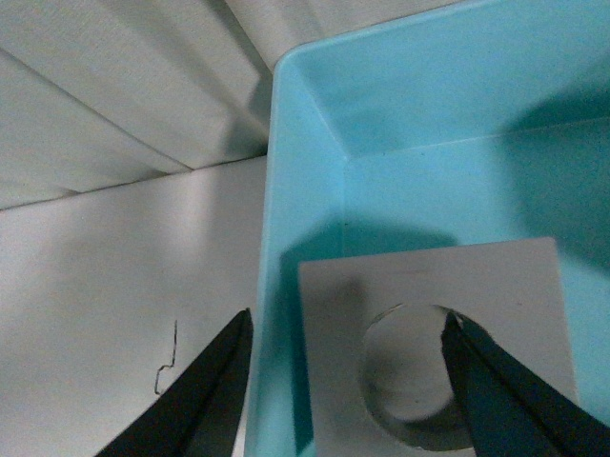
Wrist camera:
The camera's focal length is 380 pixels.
Input: Lateral shift needed to align the end effector with the round-recess cube at (496,296), in mm? Answer in JSON. Use signs: + is right.
Output: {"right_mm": 62}
